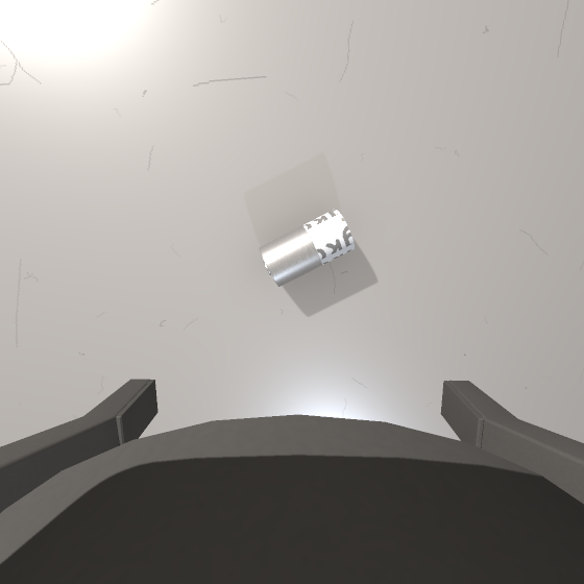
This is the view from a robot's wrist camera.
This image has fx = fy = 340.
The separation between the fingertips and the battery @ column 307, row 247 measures 3.8 in.
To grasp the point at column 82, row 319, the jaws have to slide left.
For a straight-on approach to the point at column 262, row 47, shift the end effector 0.8 in to the left and 5.8 in up.
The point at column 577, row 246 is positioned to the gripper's right.
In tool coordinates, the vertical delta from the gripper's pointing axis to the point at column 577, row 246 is 1.6 in up.
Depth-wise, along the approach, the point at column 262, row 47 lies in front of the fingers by 4.0 in.
